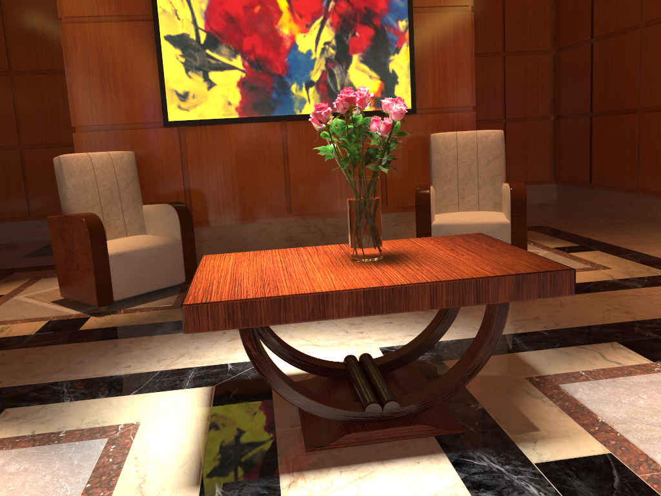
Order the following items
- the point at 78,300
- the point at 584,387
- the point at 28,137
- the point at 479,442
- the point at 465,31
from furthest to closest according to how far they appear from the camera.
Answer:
1. the point at 28,137
2. the point at 465,31
3. the point at 78,300
4. the point at 584,387
5. the point at 479,442

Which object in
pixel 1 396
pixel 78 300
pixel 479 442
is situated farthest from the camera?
pixel 78 300

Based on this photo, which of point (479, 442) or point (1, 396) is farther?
point (1, 396)

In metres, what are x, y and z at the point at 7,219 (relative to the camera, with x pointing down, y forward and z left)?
(-0.07, 6.47, 3.66)

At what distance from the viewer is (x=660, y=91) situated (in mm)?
5302

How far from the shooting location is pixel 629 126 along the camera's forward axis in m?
5.78

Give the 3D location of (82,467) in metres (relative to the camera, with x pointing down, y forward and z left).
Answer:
(0.75, 1.77, 0.77)

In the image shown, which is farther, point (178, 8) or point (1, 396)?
point (178, 8)

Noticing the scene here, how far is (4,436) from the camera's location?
6.55ft

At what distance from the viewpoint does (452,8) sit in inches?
183

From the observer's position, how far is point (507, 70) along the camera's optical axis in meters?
7.00

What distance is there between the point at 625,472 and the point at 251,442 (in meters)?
1.11

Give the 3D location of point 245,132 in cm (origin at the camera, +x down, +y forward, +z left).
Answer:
(-73, 454, 67)

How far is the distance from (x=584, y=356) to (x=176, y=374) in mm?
1731

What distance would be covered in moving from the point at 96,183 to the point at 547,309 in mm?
2930

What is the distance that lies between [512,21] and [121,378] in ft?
20.6

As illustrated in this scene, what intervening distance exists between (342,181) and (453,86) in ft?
3.95

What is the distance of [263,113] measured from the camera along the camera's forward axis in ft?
14.7

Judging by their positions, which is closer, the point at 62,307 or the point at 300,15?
the point at 62,307

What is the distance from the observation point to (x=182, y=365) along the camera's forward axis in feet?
8.38

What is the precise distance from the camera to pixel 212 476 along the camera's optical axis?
5.53 feet

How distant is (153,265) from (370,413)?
2.27 m

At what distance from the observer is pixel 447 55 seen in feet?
15.3
